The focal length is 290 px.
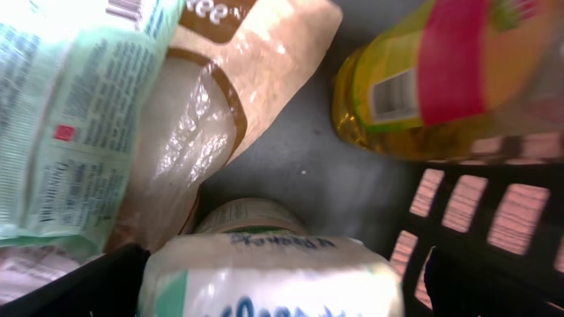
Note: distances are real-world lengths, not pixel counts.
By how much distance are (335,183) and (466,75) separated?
103mm

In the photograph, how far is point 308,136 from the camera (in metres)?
0.165

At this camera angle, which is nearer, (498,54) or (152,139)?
(498,54)

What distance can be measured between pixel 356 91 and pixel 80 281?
4.85 inches

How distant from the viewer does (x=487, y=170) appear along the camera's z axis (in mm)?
125

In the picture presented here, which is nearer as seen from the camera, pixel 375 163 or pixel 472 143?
pixel 472 143

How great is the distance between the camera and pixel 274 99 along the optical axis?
0.493ft

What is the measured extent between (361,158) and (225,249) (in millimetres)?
128

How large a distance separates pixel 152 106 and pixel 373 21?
0.435ft

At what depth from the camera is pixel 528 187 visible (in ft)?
0.352

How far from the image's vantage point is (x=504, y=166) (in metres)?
0.118

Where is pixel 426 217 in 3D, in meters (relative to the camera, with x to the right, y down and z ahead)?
(0.073, 0.030, 0.144)

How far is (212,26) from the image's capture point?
0.130m

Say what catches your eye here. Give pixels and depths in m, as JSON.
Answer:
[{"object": "yellow bottle", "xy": [414, 79], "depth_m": 0.093}, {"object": "white packet", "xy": [274, 263], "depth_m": 0.055}]

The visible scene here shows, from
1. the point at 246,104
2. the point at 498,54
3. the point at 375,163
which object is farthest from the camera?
the point at 375,163

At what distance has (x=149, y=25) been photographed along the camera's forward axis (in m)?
0.112

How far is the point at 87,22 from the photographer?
0.336ft

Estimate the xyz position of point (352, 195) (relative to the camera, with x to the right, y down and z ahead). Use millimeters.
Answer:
(41, 21, 170)
